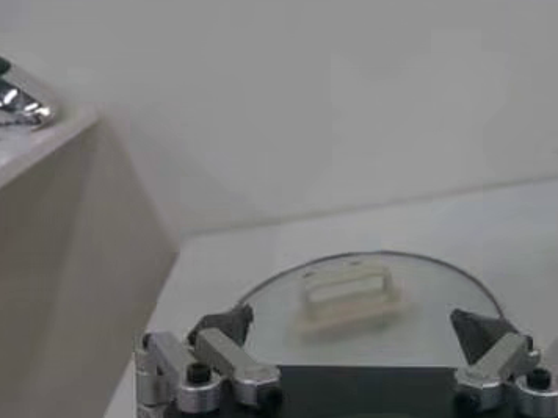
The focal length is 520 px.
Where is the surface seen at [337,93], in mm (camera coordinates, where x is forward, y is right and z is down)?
(661, 77, -150)

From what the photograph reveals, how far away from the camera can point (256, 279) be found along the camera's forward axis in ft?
2.038

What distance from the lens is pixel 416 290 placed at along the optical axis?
1.728 ft

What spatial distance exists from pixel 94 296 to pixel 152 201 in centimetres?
19.2

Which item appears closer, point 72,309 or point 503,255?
point 503,255

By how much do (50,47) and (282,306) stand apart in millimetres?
433

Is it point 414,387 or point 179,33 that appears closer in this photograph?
point 414,387

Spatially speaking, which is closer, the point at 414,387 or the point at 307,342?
the point at 414,387

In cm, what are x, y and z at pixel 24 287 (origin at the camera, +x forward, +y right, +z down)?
(82.3, -38.1, 11.7)

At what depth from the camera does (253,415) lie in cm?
14.6

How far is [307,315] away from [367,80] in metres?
0.328

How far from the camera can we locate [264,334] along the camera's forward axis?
51.9cm

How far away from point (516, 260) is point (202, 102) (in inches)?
16.92

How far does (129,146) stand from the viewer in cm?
71.6

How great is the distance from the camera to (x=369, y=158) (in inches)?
27.46

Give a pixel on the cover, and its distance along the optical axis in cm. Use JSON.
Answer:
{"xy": [353, 298], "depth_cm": 47.3}

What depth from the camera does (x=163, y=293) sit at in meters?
0.635

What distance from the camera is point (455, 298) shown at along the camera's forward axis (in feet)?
1.649
